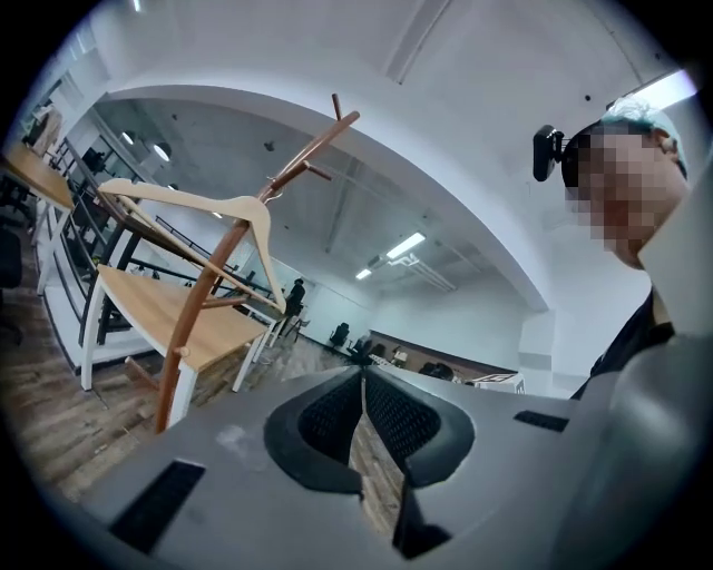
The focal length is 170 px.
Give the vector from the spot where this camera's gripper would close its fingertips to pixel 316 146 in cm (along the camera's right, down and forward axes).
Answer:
(-11.6, -40.6, 24.4)

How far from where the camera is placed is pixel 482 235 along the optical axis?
108.1 centimetres

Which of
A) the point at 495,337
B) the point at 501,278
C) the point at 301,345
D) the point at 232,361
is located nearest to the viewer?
the point at 232,361

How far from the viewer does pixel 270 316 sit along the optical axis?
2.397 metres

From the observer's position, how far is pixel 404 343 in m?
3.966

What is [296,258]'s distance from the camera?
17.657 feet

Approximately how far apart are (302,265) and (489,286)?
5.125 m

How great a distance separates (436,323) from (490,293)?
1.282 metres

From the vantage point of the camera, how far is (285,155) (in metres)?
2.587

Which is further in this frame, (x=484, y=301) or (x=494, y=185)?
(x=484, y=301)

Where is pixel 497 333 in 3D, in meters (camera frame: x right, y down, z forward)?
(2.083, 0.750, 2.067)

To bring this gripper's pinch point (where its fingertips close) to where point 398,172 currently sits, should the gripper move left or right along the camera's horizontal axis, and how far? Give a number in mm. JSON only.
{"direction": "right", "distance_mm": 250}

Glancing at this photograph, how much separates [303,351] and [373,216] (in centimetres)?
382.3

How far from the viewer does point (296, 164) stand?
330 millimetres

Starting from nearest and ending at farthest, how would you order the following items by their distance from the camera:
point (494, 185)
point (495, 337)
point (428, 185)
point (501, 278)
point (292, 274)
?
point (428, 185), point (494, 185), point (495, 337), point (501, 278), point (292, 274)

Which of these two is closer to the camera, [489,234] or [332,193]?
[489,234]

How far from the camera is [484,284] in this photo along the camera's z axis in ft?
8.830

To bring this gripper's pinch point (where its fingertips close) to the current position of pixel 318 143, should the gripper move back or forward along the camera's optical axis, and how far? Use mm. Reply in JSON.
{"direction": "forward", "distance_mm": 245}

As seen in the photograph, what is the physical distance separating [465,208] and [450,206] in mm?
100

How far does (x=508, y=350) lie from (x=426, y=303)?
2.270 m

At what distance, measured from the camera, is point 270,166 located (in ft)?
9.737

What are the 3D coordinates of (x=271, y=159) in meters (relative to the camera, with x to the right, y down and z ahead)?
(-1.815, -2.572, 2.779)

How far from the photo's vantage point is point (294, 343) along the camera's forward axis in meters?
4.524

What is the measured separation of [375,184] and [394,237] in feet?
4.548

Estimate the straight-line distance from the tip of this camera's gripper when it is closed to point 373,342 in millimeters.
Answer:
5711

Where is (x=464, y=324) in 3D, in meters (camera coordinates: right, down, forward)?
(1.897, 0.739, 2.723)

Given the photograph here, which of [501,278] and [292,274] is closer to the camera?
[501,278]
